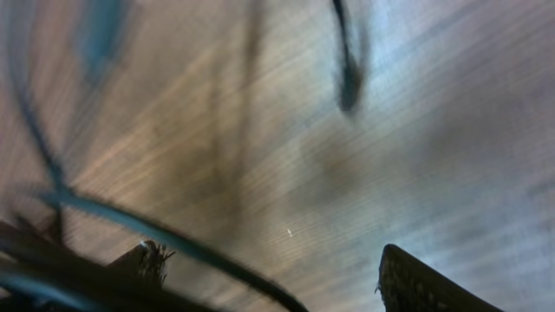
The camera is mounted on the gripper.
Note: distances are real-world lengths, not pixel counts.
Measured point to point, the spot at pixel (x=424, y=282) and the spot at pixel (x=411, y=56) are 4.7 inches apart.
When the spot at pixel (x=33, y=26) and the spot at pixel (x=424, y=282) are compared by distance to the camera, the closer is the spot at pixel (x=424, y=282).
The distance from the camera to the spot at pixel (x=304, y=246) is 8.0 inches.
